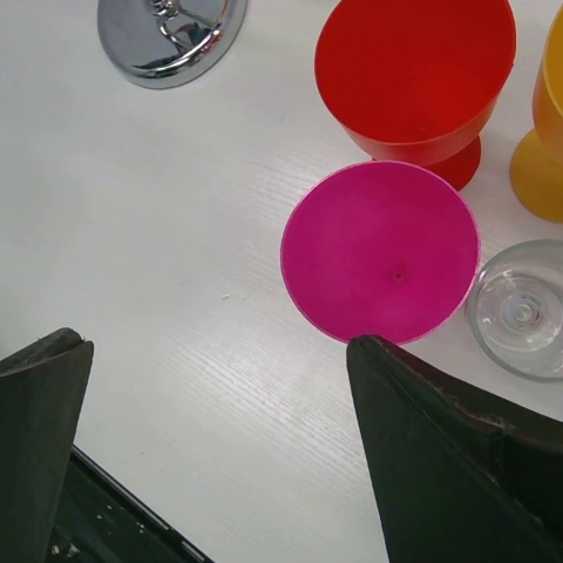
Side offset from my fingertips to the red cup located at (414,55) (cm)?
10.2 centimetres to the right, roughly.
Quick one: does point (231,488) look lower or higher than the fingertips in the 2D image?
In the 2D image, point (231,488) appears lower than the fingertips.
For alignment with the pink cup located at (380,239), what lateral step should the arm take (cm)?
9.2 centimetres to the right.
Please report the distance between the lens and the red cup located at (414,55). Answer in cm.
The camera is 26.6 centimetres from the red cup located at (414,55).
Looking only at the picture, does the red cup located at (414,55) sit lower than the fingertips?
No.
